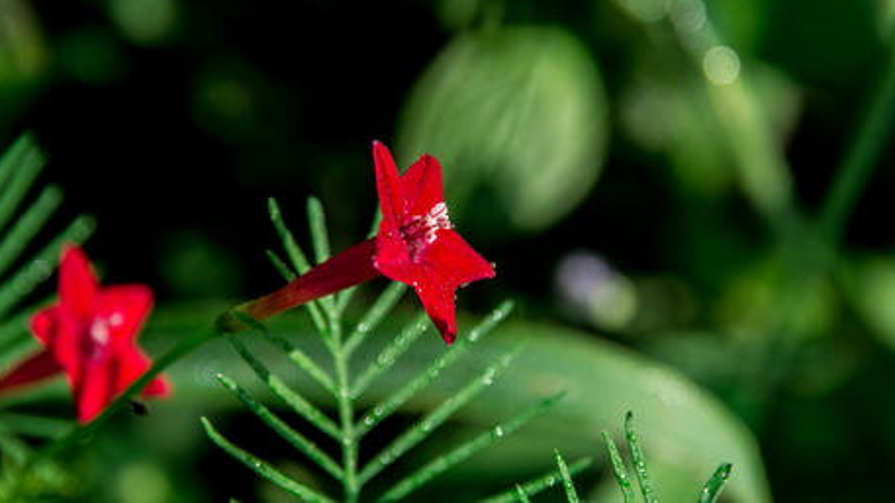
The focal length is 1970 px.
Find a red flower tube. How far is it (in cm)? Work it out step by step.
Location: (396, 249)
Edge pixels: (226, 325), (451, 224)
Apparent span = sqrt((451 - 226)**2 + (325 - 224)**2) = 247 px
Real span ~ 2.4 cm
Depth = focal length * real span / apparent span = 1970 * 2.4 / 247 = 19.1 cm
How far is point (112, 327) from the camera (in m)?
0.216
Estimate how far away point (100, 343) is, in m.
0.213
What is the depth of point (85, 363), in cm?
20.9
